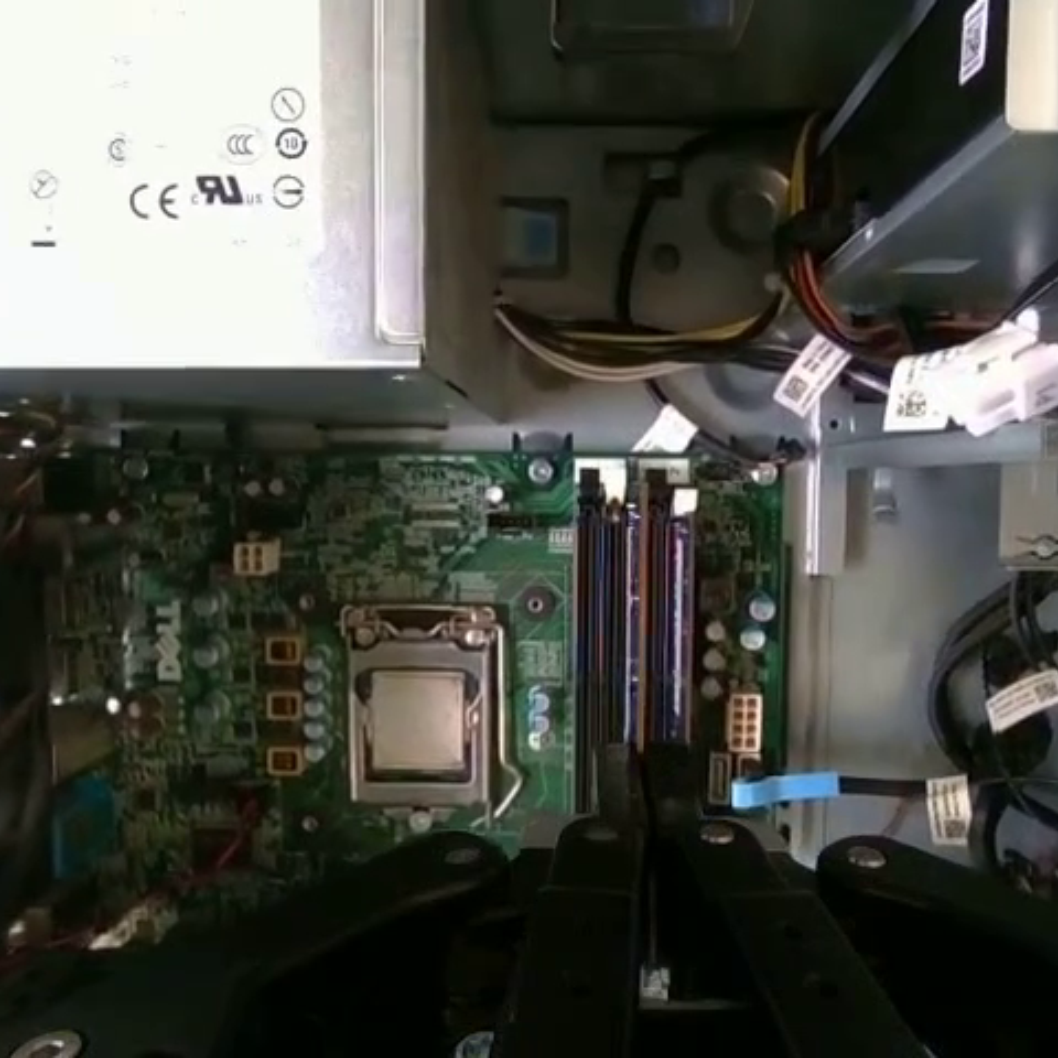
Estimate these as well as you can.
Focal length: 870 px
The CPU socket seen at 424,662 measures 4.9cm across.
